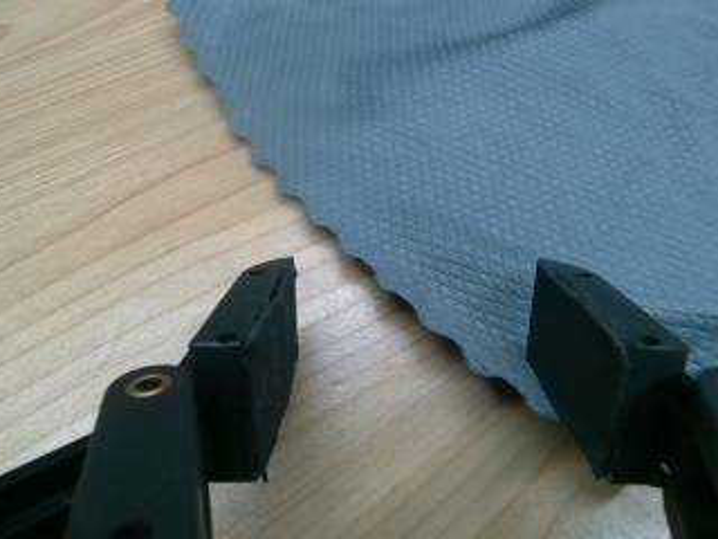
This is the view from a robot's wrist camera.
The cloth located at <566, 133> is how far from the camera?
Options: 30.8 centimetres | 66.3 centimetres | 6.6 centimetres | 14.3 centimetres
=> 14.3 centimetres
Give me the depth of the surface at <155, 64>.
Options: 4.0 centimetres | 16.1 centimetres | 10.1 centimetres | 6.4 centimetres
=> 16.1 centimetres
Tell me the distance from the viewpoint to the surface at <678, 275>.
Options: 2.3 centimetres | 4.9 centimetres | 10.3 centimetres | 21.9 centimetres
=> 10.3 centimetres
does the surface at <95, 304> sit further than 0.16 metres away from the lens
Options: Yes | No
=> No
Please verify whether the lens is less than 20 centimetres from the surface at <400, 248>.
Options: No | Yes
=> Yes
